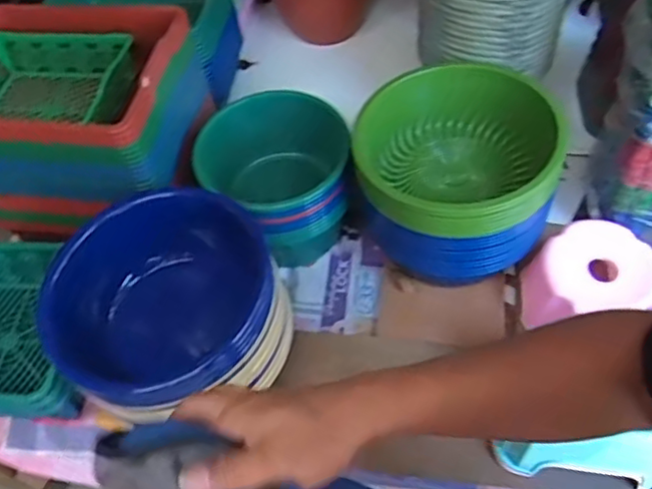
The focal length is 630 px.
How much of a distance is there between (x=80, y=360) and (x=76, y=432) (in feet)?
1.02

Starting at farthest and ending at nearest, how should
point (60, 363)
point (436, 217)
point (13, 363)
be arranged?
point (13, 363)
point (436, 217)
point (60, 363)

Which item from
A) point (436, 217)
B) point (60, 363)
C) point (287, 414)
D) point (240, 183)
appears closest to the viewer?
point (287, 414)

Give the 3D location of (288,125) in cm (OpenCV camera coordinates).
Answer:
(-6.5, -20.9, 111.8)

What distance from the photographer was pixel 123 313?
5.678 ft

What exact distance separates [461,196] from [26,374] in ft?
2.49

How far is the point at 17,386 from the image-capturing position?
1013 mm

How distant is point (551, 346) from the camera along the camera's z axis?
0.42 m

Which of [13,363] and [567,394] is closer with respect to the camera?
[567,394]

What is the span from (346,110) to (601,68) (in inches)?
22.40

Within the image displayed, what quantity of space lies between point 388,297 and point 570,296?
12.23 inches

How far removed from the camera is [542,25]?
1031mm

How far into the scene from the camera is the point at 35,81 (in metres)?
1.14

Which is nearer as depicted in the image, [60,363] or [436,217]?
[60,363]

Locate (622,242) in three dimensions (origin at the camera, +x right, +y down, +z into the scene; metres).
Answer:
(0.468, -0.002, 0.996)

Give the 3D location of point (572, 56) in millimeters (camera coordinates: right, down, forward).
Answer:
(555, -423, 1420)

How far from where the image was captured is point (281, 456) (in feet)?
1.19

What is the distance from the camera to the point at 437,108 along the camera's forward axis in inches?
42.35

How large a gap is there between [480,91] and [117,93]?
24.34 inches

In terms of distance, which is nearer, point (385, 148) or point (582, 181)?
point (385, 148)

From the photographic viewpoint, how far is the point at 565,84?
1435 mm

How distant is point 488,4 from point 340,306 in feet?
1.83

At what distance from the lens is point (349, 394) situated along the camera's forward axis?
39.0cm
